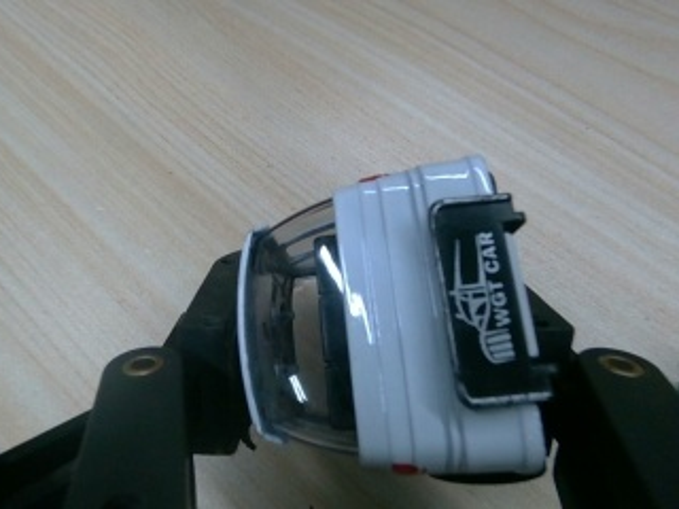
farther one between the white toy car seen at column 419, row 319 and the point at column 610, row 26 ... the point at column 610, row 26
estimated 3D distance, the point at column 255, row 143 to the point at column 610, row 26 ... 119 millimetres
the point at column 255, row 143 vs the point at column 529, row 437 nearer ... the point at column 529, row 437
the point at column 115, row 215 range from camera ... 129 millimetres
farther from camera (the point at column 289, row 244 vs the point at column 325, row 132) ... the point at column 325, row 132
